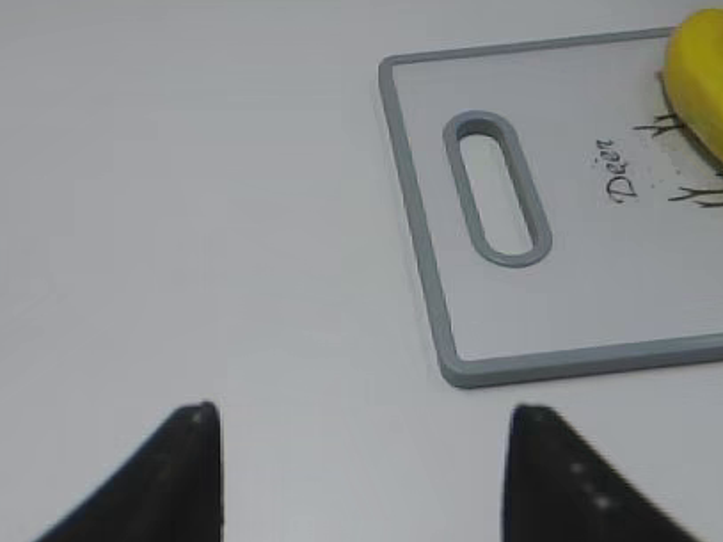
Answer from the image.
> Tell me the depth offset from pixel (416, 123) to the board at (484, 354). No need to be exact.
-9 centimeters
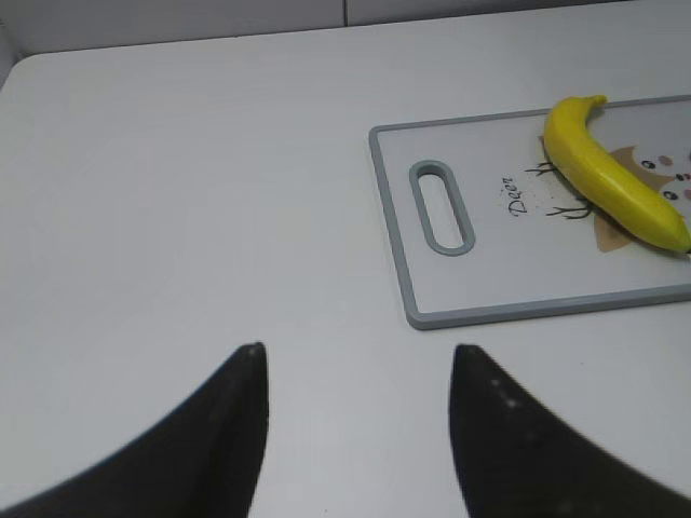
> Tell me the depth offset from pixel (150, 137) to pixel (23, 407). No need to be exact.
-17 centimeters
